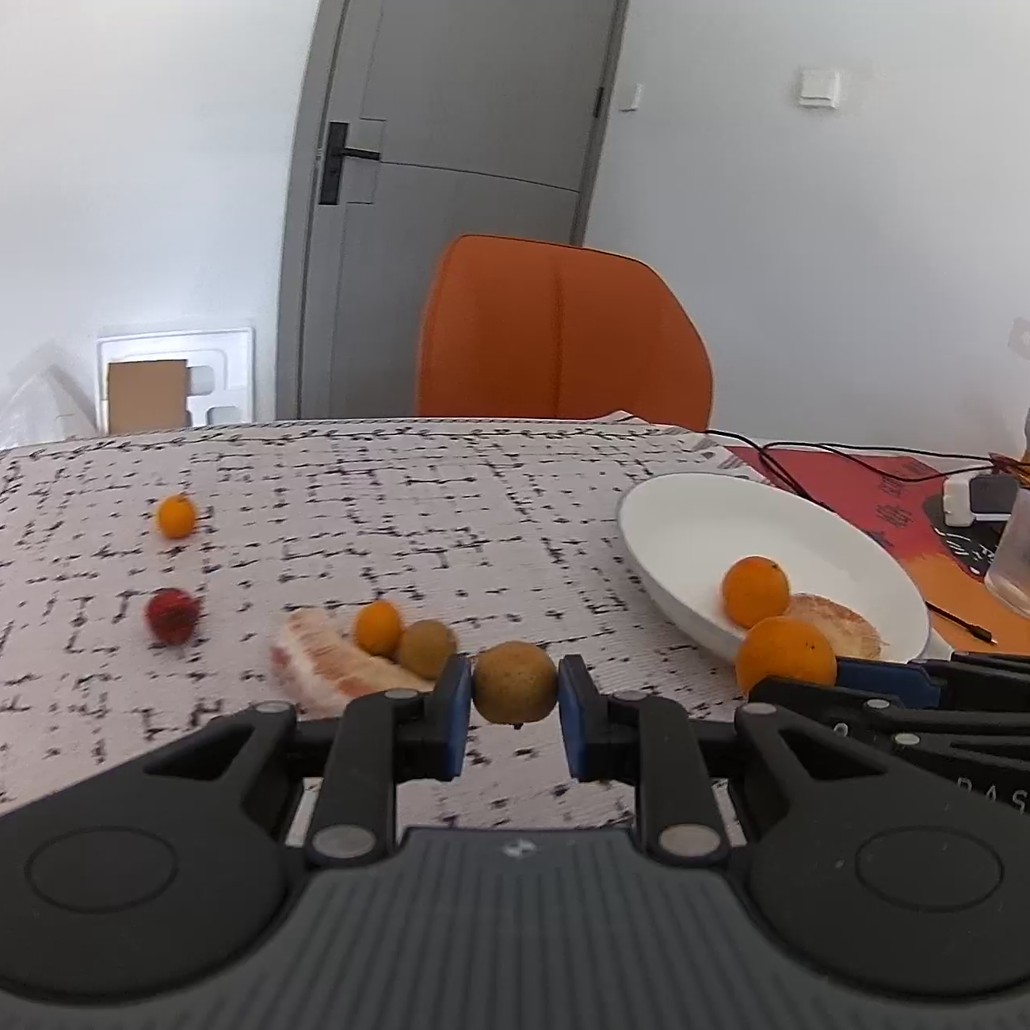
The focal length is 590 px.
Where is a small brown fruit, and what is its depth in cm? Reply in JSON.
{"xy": [515, 684], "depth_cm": 13.8}
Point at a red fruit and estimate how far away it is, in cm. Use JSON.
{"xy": [170, 613], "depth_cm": 22.2}
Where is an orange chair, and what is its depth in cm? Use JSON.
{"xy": [558, 329], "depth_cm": 81.9}
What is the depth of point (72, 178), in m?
1.00
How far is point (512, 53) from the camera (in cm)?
127.2
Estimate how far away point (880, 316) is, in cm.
82.4
